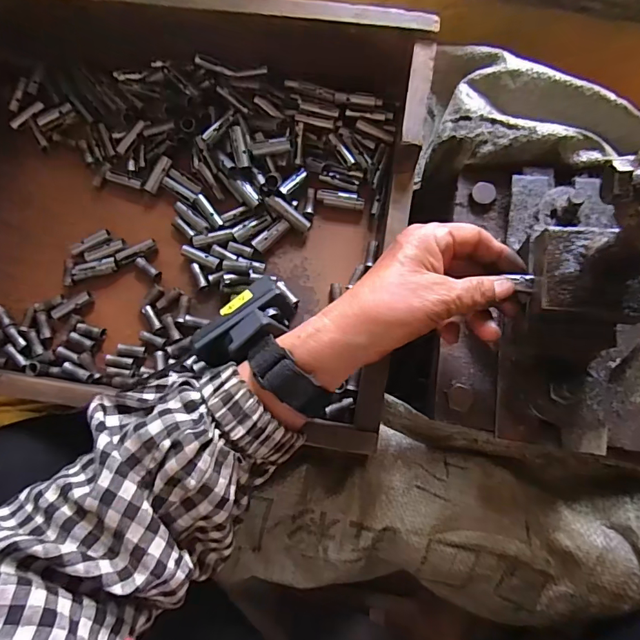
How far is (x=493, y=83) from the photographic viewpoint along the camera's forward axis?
1.207 feet

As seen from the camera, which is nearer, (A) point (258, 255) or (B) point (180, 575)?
(B) point (180, 575)

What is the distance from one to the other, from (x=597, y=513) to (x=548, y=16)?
0.468 metres

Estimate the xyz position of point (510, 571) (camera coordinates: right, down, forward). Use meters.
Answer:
(0.148, 0.196, 0.344)

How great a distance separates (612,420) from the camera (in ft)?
1.065

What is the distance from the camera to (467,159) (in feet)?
1.200

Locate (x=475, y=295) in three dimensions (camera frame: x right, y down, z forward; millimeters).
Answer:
(97, -15, 275)

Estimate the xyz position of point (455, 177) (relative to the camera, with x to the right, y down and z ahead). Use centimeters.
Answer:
(11.6, -12.3, 37.9)

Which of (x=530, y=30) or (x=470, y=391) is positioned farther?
(x=530, y=30)

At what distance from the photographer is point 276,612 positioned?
1.739 ft

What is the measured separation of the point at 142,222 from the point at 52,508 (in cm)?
26.1

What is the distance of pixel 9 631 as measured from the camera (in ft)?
0.647

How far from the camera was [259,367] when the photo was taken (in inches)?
10.38

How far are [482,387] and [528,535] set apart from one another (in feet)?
0.387

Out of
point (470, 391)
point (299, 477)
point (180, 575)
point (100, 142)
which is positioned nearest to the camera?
point (180, 575)

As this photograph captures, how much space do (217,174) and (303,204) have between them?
3.33 inches

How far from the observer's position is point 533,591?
1.119 ft

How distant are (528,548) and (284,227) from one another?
1.069 ft

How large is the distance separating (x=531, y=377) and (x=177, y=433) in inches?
9.53

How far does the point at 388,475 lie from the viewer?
14.02 inches

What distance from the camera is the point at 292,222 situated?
15.53 inches

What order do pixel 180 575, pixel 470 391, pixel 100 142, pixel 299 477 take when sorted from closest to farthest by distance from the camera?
pixel 180 575 → pixel 470 391 → pixel 299 477 → pixel 100 142

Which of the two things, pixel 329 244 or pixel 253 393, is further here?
pixel 329 244
